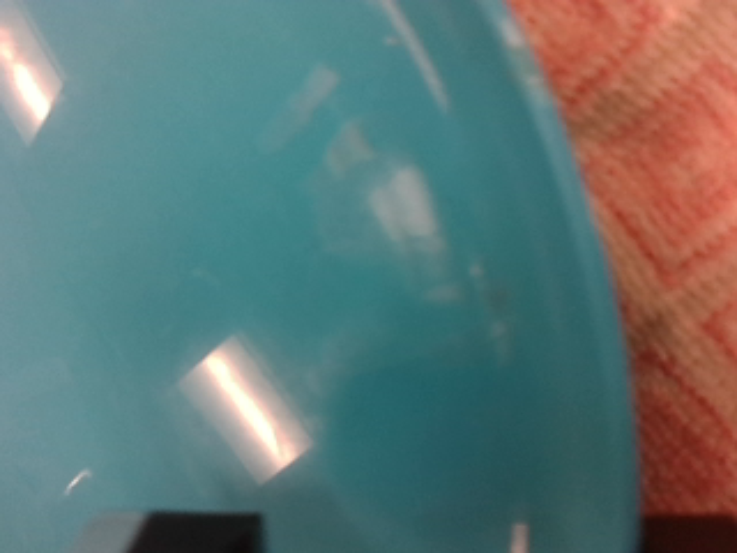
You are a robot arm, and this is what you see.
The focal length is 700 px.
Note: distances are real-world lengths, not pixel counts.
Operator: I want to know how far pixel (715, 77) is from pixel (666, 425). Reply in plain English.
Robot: The direct distance between pixel (715, 77) and pixel (666, 425) works out to 0.034 meters.
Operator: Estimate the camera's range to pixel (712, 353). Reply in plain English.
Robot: The picture puts pixel (712, 353) at a depth of 0.070 meters.
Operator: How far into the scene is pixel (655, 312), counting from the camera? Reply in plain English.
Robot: The estimated depth of pixel (655, 312) from the camera is 0.071 meters.
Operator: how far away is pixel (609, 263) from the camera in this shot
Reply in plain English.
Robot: Along the camera's viewing axis, pixel (609, 263) is 0.072 meters out.
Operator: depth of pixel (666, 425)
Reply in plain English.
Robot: The z-distance from the camera to pixel (666, 425) is 0.072 meters.
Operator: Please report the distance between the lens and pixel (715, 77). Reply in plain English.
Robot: From the lens, pixel (715, 77) is about 0.067 meters away.
